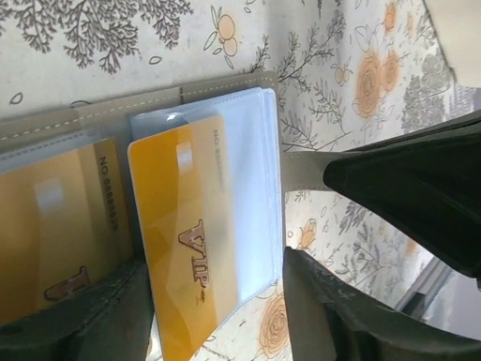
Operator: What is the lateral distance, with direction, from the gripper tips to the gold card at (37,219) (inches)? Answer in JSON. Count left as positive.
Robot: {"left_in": 1.9}
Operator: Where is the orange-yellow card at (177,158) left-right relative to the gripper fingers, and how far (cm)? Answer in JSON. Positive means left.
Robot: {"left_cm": 1.4}
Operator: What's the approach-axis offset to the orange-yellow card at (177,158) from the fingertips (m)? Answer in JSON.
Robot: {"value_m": 0.016}
